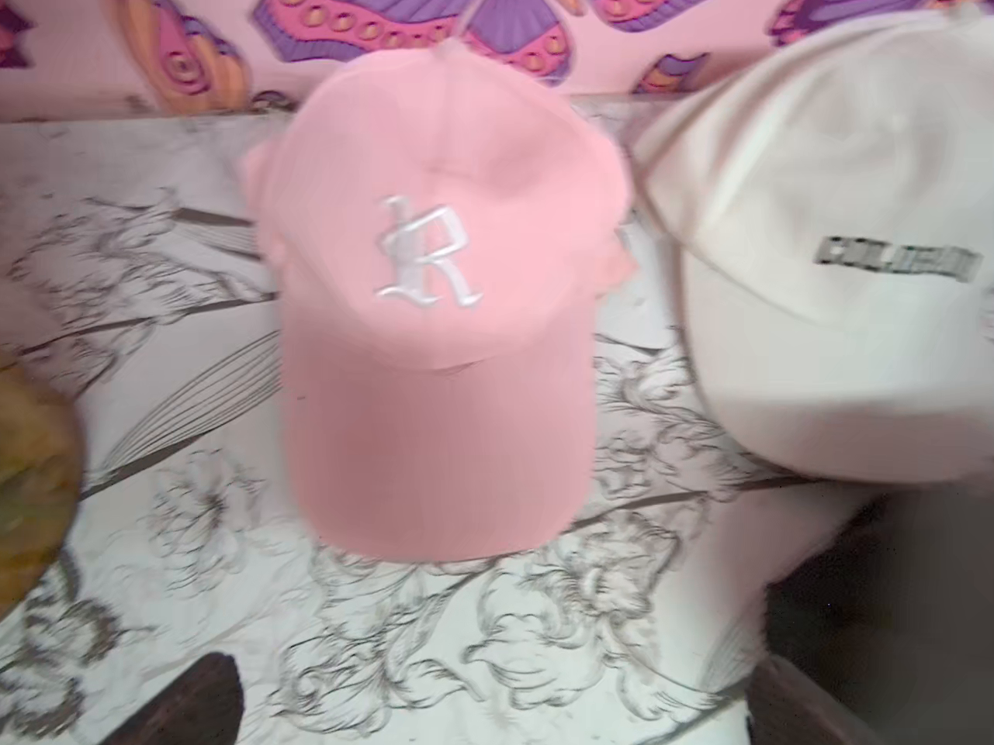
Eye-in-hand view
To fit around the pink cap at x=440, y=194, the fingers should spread 19.3 centimeters.
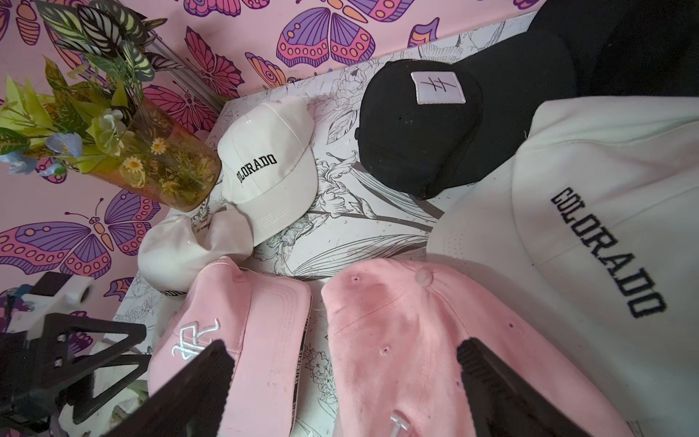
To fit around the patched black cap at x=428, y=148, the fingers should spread 13.1 centimeters.
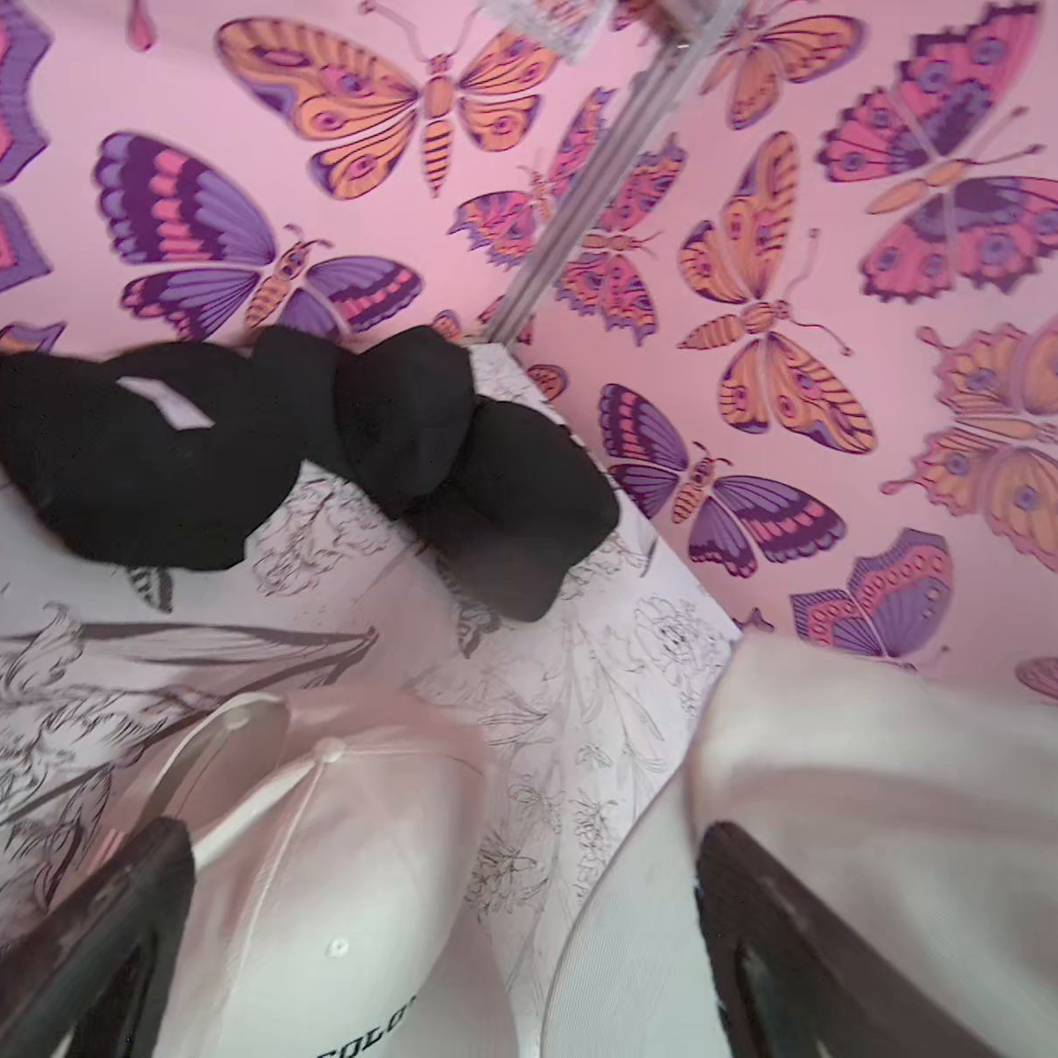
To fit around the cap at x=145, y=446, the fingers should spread 19.8 centimeters.
